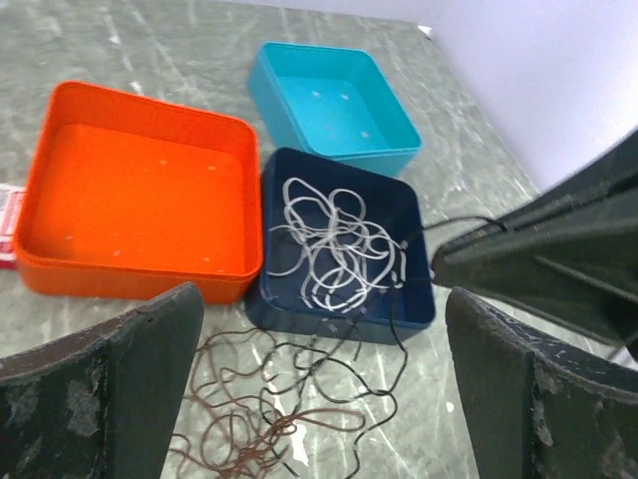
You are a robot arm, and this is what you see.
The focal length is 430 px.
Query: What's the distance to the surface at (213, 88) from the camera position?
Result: Depth: 54.3 cm.
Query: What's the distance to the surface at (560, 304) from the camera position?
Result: Depth: 16.3 cm.
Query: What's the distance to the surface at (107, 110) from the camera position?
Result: Depth: 42.6 cm.
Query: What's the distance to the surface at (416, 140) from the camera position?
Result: Depth: 57.7 cm.
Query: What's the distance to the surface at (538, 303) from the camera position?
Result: Depth: 16.3 cm.
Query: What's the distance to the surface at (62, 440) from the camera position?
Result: Depth: 7.6 cm.
